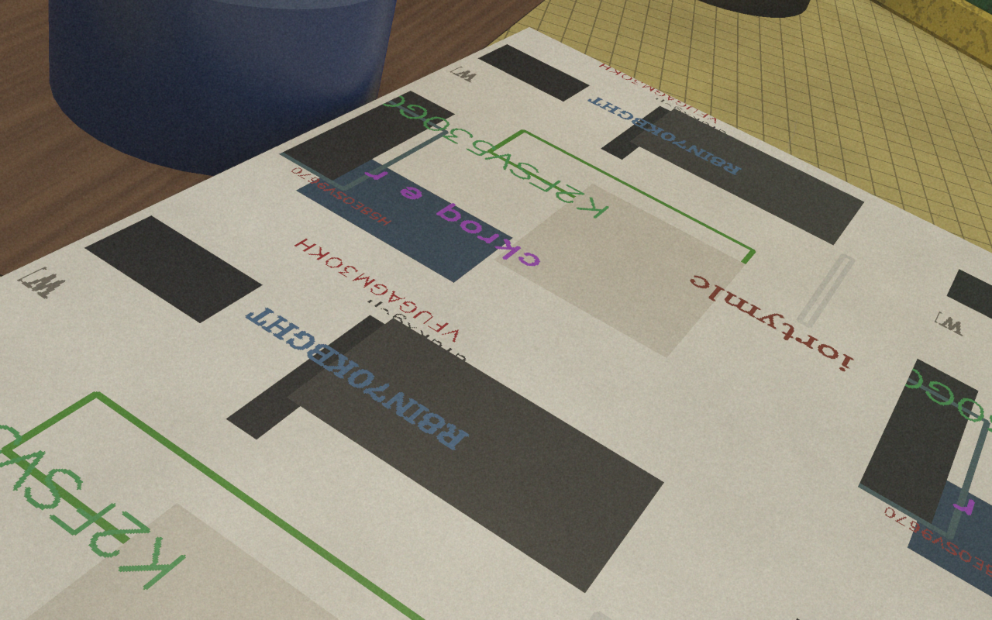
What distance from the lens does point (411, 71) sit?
0.295 meters

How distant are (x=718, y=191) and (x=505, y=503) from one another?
0.391 ft

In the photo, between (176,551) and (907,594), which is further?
(907,594)

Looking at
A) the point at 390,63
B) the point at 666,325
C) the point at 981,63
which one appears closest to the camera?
the point at 666,325

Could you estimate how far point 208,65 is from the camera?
0.217 m

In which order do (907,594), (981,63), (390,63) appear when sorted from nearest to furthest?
(907,594) < (390,63) < (981,63)

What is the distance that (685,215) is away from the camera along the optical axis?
237 mm

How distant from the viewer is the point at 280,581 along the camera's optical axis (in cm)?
13.8

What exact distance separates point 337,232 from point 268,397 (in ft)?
0.154

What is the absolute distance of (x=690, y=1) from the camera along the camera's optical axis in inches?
15.58

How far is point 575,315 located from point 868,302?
7.1 centimetres

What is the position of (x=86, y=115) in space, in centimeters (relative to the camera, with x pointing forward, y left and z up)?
(23.1, 8.8, 4.2)

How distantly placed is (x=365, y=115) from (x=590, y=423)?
0.319 ft

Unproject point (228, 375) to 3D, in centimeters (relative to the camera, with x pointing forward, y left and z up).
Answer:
(16.5, 4.1, -1.0)

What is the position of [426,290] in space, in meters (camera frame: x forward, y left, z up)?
(0.193, 0.013, 0.004)

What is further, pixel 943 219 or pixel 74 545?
pixel 943 219

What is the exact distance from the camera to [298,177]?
212 millimetres

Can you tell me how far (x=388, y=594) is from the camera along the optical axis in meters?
0.141

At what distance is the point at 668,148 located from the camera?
261mm

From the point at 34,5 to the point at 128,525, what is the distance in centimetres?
18.3

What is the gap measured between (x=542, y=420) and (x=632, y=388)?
0.020 metres

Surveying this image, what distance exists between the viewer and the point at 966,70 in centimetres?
41.1

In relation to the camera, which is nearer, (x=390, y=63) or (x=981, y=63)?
(x=390, y=63)
